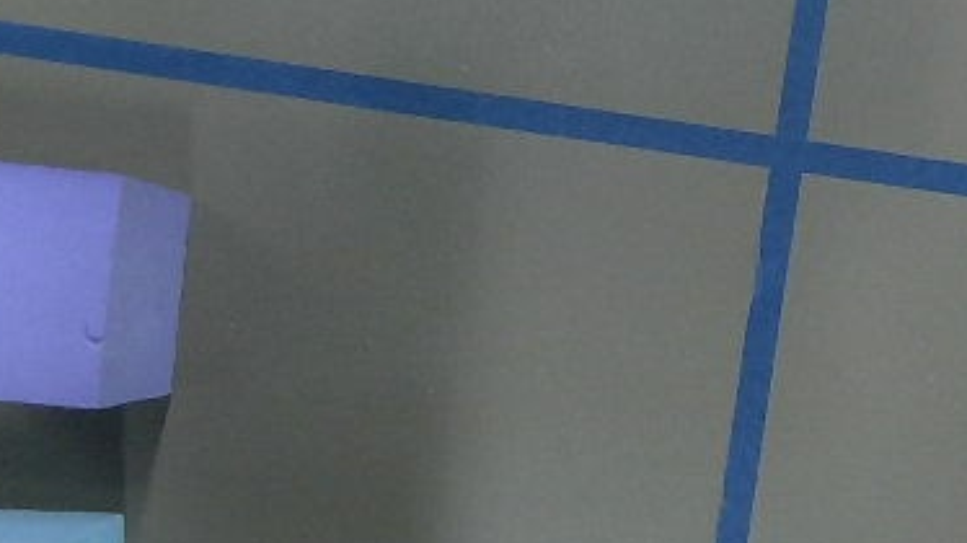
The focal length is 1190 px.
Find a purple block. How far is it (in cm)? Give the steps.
Location: (21, 280)
Endpoints: (11, 399), (36, 165)
Span in the image = sqrt((36 - 11)^2 + (399 - 165)^2) = 235 px
Real span: about 5.9 cm
Depth = focal length * real span / span in the image = 1190 * 5.9 / 235 = 29.9 cm
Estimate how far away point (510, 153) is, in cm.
36.5
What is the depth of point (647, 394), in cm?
36.4
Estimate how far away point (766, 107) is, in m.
0.37
